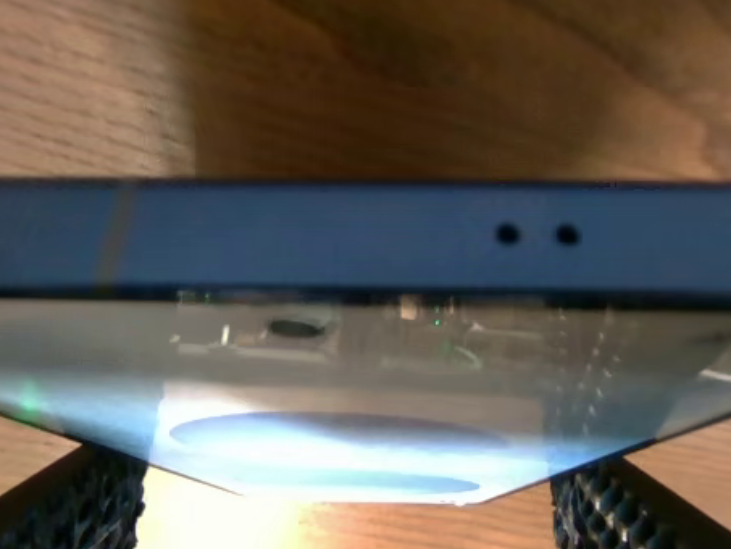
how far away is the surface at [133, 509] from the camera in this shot about 93 mm
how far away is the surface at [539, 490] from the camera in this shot about 200 mm
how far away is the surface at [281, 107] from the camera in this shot about 102 mm
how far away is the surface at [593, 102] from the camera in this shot about 107 mm
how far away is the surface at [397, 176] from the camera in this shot about 113 mm
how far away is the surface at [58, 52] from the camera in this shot about 92 mm
